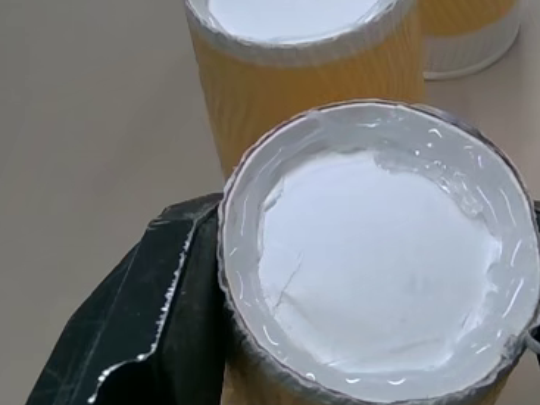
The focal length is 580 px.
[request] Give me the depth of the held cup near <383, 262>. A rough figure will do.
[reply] 8 centimetres
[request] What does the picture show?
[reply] A black gripper is around a yellowish-brown cup-like container with a white interior, with two similar containers behind it on a plain surface.
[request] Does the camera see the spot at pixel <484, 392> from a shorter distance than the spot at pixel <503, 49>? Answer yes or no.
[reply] yes
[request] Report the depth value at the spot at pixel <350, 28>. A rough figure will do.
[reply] 12 centimetres
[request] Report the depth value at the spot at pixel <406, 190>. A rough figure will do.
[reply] 9 centimetres
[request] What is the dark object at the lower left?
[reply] A black gripper finger
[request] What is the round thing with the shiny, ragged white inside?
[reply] It looks like a cup or tub seen from above.
